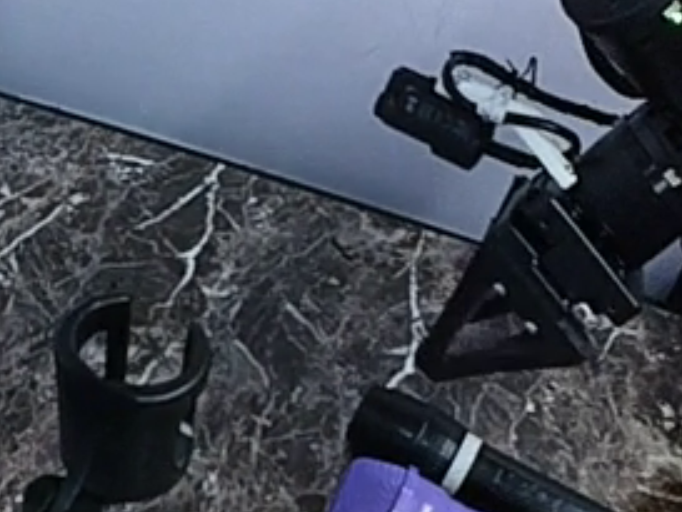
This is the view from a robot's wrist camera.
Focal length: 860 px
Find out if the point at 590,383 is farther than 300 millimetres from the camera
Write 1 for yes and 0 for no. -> 1
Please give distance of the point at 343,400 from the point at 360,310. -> about 87 millimetres
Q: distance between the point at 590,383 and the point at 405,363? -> about 135 millimetres
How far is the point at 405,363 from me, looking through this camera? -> about 558 millimetres
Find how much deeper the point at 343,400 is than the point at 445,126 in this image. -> about 146 millimetres
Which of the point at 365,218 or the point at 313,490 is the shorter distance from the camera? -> the point at 313,490
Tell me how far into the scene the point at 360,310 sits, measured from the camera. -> about 590 millimetres
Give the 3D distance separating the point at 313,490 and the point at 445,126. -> about 214 millimetres
